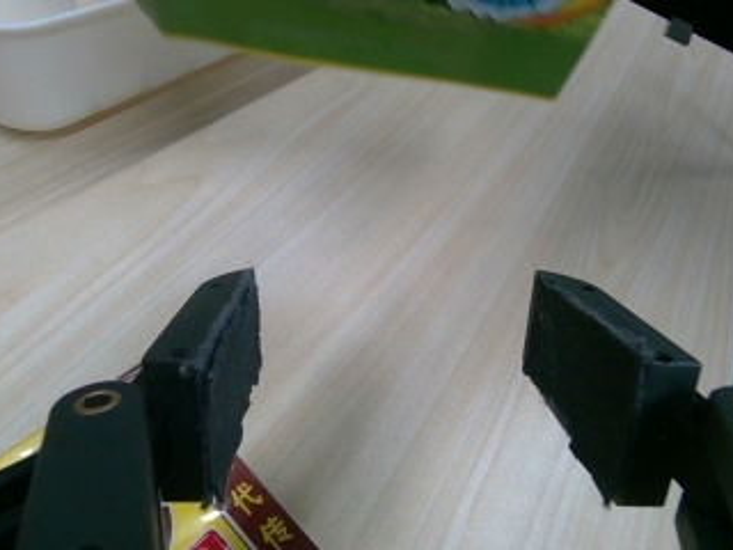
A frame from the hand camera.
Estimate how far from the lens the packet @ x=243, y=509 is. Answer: 11.9 centimeters.
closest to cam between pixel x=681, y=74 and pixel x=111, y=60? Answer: Pixel x=111, y=60.
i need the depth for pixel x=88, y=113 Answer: 20.0 centimeters.
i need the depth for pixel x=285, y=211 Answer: 21.0 centimeters.
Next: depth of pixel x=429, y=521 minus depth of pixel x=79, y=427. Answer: 9.4 centimeters.
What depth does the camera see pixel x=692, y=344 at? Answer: 22.7 centimeters.
